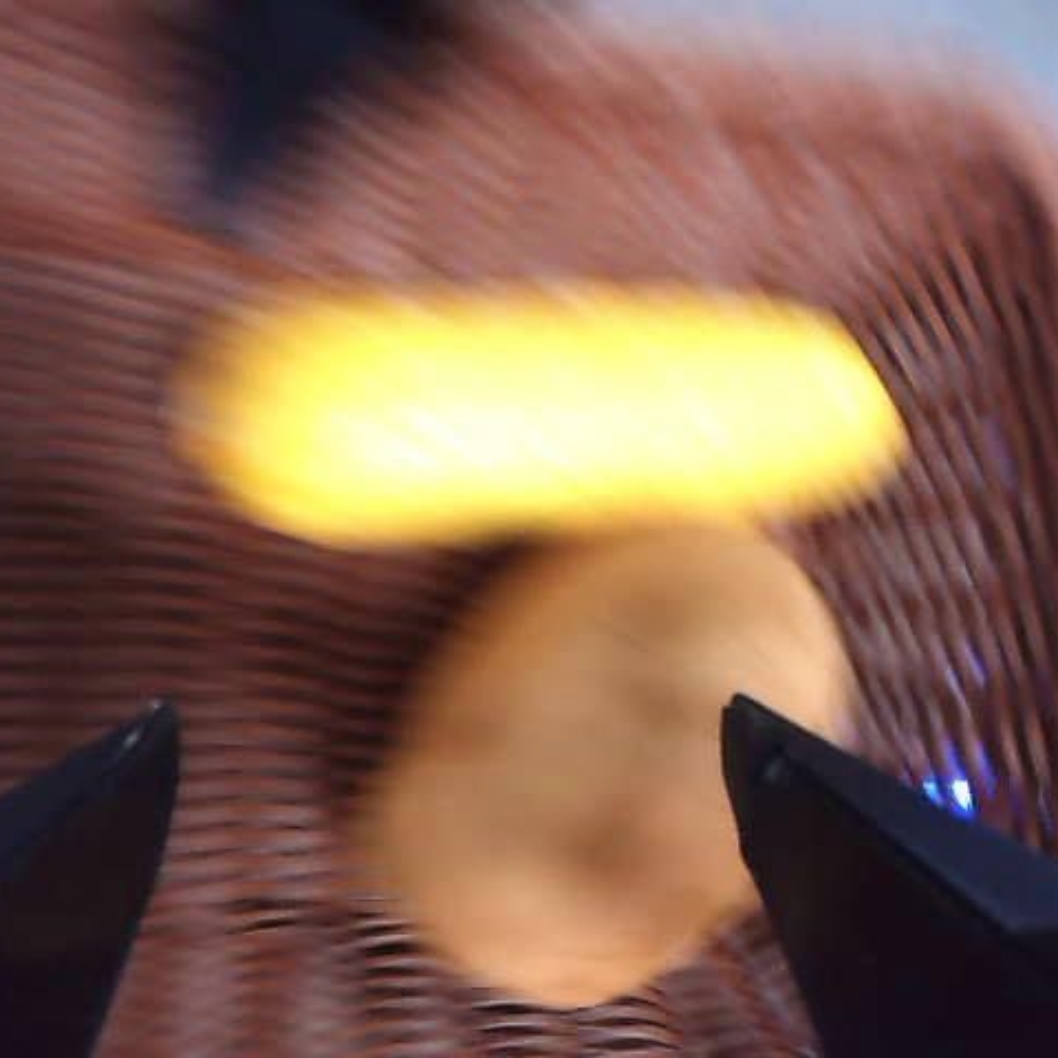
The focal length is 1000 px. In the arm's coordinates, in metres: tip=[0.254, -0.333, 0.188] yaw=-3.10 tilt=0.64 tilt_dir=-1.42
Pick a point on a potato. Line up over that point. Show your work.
Potato: at (602, 761)
Spot straight below the gripper: (471, 750)
Error right in the image ~ 0.023 m
Error up in the image ~ -0.002 m
Image right, in the arm's axes = (cos(yaw), sin(yaw)) = (cos(-3.10), sin(-3.10)) = (-0.999, -0.042)
Image up, in the arm's axes = (-sin(yaw), cos(yaw)) = (0.042, -0.999)
Move = error right * image right + error up * image up = 0.023 * (-0.999, -0.042) + (-0.002) * (0.042, -0.999) = (-0.023, 0.001) m
Goal = tip + move = (0.254, -0.333) + (-0.023, 0.001) = (0.231, -0.332) m
Length of the move = sqrt((-0.023)**2 + 0.001**2) = 0.023 m
Already lined up (within 0.02 m)? 0.023 >= 0.02, so no
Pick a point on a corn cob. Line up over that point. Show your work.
Corn cob: at (534, 417)
Spot straight below the gripper: (471, 750)
Error right in the image ~ 0.012 m
Error up in the image ~ 0.055 m
Image right, in the arm's axes = (cos(yaw), sin(yaw)) = (cos(-3.10), sin(-3.10)) = (-0.999, -0.042)
Image up, in the arm's axes = (-sin(yaw), cos(yaw)) = (0.042, -0.999)
Move = error right * image right + error up * image up = 0.012 * (-0.999, -0.042) + 0.055 * (0.042, -0.999) = (-0.010, -0.055) m
Goal = tip + move = (0.254, -0.333) + (-0.010, -0.055) = (0.244, -0.388) m
Length of the move = sqrt((-0.010)**2 + (-0.055)**2) = 0.056 m
Already lined up (within 0.02 m)? 0.056 >= 0.02, so no
